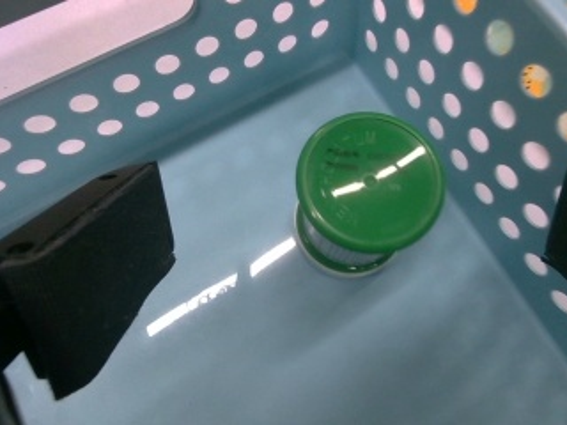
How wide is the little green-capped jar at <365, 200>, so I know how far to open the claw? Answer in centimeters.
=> 4
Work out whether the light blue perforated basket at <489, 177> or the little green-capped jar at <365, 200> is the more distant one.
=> light blue perforated basket
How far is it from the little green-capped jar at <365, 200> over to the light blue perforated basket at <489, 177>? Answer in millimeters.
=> 55
